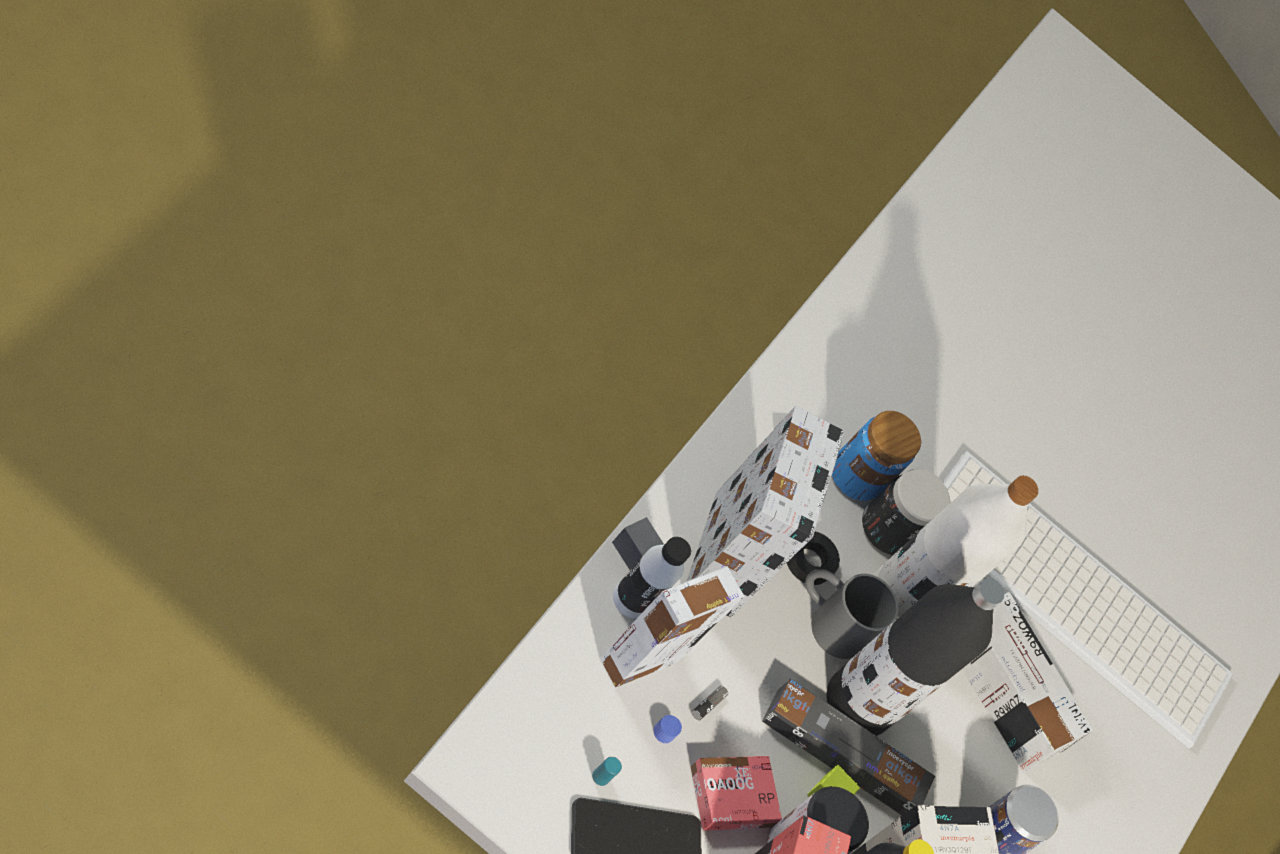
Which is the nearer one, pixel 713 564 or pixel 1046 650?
pixel 713 564

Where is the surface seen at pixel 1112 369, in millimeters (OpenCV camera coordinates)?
(623, -76, 3365)

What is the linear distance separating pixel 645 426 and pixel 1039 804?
1448 millimetres

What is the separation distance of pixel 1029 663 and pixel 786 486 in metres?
0.42

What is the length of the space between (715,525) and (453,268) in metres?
1.33

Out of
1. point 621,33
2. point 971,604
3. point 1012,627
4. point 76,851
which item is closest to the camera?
point 971,604

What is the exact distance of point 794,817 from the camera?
276.8cm

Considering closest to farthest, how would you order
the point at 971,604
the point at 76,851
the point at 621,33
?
the point at 971,604, the point at 76,851, the point at 621,33

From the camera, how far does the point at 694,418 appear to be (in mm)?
4202

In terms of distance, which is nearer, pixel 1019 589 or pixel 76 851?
pixel 1019 589

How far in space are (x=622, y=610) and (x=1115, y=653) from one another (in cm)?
65.0

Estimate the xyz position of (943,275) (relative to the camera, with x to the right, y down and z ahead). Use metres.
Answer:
(0.396, -0.197, 3.328)

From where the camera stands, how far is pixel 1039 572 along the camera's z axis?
3137mm

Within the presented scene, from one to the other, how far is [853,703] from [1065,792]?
30.8 centimetres

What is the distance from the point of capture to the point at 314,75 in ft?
13.88

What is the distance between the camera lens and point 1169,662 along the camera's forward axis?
10.321ft

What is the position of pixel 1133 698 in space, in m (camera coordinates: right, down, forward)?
(0.601, 0.331, 3.110)

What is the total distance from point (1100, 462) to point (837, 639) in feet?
1.74

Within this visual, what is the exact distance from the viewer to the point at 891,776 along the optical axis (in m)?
2.89

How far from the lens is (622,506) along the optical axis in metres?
4.06

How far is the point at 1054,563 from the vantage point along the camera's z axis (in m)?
3.15

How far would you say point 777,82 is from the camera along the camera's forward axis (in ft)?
15.20
